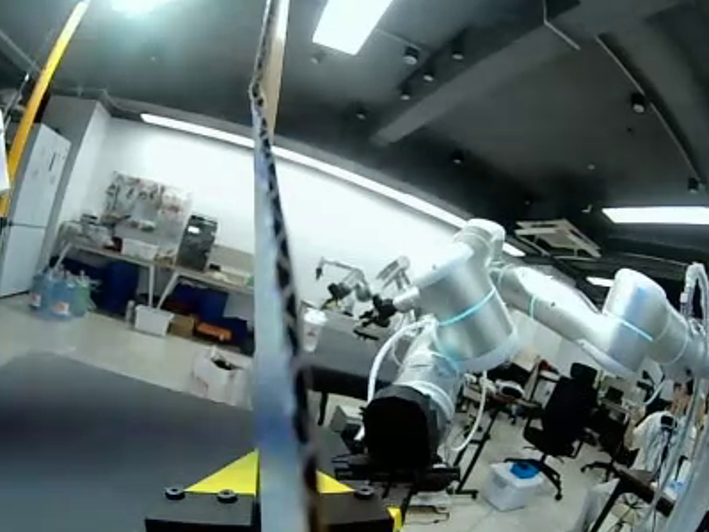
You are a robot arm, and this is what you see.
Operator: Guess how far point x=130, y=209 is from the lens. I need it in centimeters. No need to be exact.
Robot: Around 424 cm.
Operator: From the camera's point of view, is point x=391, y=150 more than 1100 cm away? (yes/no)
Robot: No.
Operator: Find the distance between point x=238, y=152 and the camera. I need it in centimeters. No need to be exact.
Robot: Around 476 cm.
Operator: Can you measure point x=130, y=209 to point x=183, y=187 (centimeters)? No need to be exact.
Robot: Around 77 cm.
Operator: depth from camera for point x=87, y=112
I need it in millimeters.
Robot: Around 3568 mm.
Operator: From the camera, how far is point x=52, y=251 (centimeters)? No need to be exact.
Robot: Around 338 cm.
